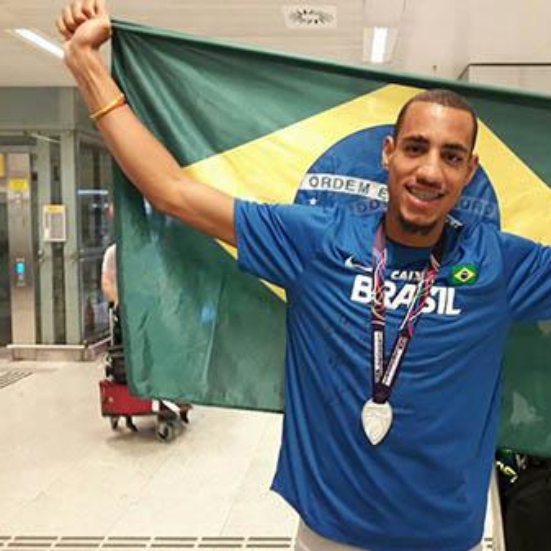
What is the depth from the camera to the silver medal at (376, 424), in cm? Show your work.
Edge pixels: (371, 399), (371, 444)
Physical size across the view ≈ 9.0 cm
Size in the image = 444 - 399 = 45 px
Focal length ≈ 710 px
Distance = focal length * physical size / size in the image = 710 * 9.0 / 45 = 142.0 cm
